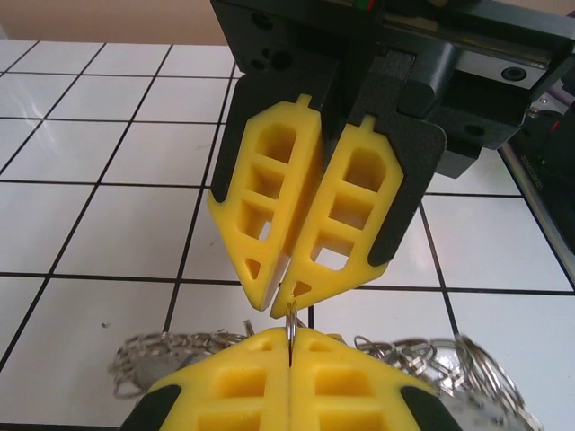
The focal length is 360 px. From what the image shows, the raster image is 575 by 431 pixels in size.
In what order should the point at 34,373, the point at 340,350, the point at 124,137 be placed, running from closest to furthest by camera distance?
the point at 340,350
the point at 34,373
the point at 124,137

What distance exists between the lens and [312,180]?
11.4 cm

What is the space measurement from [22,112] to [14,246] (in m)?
0.207

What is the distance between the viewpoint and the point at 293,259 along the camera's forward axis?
10.4cm

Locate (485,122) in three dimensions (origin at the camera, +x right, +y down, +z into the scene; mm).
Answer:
(63, -30, 112)

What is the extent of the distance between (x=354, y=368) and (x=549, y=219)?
32.6 cm

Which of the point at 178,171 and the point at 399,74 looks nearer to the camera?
the point at 399,74

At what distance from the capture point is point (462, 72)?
0.345 feet

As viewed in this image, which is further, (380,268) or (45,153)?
(45,153)

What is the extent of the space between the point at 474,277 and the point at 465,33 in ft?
0.736

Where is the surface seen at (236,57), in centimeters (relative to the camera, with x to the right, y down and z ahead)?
(-1.8, -5.8, 12.8)

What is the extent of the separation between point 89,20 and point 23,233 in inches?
16.67

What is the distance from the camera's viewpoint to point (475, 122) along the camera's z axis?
11.4 centimetres

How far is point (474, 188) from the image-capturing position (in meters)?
0.336

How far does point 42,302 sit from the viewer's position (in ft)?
0.840

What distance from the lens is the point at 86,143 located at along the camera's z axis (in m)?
0.374

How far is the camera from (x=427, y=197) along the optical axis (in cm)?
32.8

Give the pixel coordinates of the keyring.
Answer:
[292, 321]
